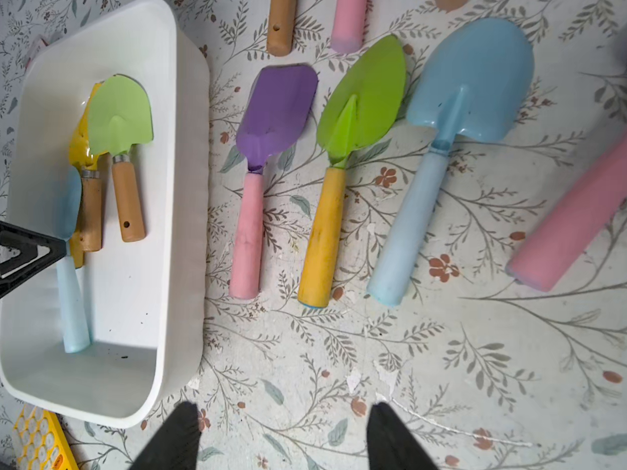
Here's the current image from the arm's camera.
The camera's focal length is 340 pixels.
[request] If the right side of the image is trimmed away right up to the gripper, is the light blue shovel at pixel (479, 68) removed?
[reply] yes
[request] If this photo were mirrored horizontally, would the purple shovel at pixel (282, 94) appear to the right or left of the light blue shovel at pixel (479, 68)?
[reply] right
